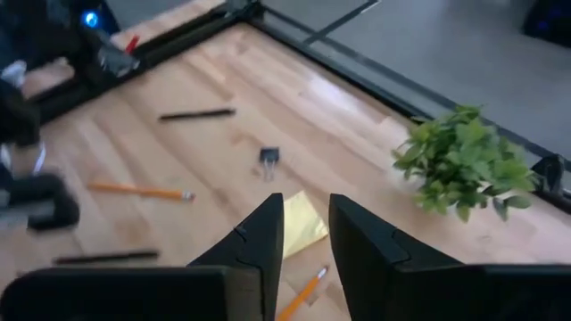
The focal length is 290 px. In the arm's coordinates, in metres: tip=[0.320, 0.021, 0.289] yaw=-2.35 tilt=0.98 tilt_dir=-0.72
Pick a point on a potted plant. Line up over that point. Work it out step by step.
Potted plant: pixel (464, 165)
Where the gripper would land: (313, 316)
Offset right in the picture ≈ 0.168 m
Offset up in the picture ≈ 0.126 m
Picture right, in the arm's axes = (cos(yaw), sin(yaw)) = (cos(-2.35), sin(-2.35)) = (-0.703, -0.711)
Picture up, in the arm's axes = (-sin(yaw), cos(yaw)) = (0.711, -0.703)
Move = offset right × picture right + offset up × picture up = 0.168 × (-0.703, -0.711) + 0.126 × (0.711, -0.703) = (-0.029, -0.208) m
Target = tip + move = (0.320, 0.021) + (-0.029, -0.208) = (0.291, -0.187) m
Length of the move = √((-0.029)² + (-0.208)²) = 0.210 m
Lined up already (within 0.02 m)? 0.210 ≥ 0.02, so no
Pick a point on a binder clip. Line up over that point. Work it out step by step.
Binder clip: pixel (268, 158)
Where the gripper would land: (313, 316)
Offset right in the picture ≈ -0.060 m
Offset up in the picture ≈ 0.233 m
Picture right, in the arm's axes = (cos(yaw), sin(yaw)) = (cos(-2.35), sin(-2.35)) = (-0.703, -0.711)
Picture up, in the arm's axes = (-sin(yaw), cos(yaw)) = (0.711, -0.703)
Move = offset right × picture right + offset up × picture up = -0.060 × (-0.703, -0.711) + 0.233 × (0.711, -0.703) = (0.208, -0.121) m
Target = tip + move = (0.320, 0.021) + (0.208, -0.121) = (0.528, -0.100) m
Length of the move = √(0.208² + (-0.121)²) = 0.241 m
Lined up already (within 0.02 m)? 0.241 ≥ 0.02, so no
